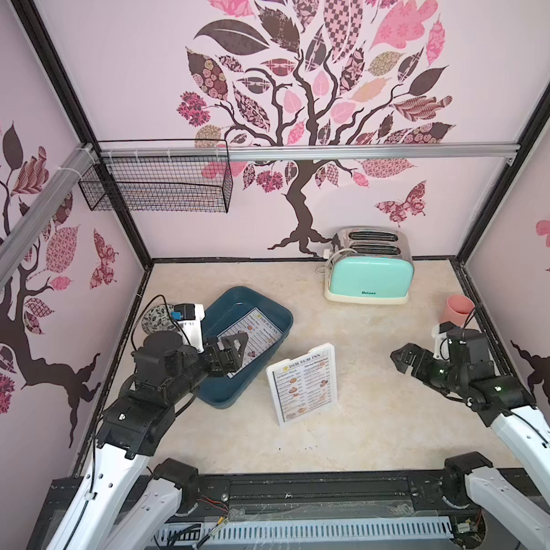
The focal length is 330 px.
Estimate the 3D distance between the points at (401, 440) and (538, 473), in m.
0.387
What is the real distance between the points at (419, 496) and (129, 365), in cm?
82.4
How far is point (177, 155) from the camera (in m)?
0.922
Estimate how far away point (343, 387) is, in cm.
93.2
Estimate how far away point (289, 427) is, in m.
0.852
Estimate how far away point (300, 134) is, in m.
0.925
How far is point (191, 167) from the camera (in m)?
0.950
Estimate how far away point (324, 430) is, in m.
0.838
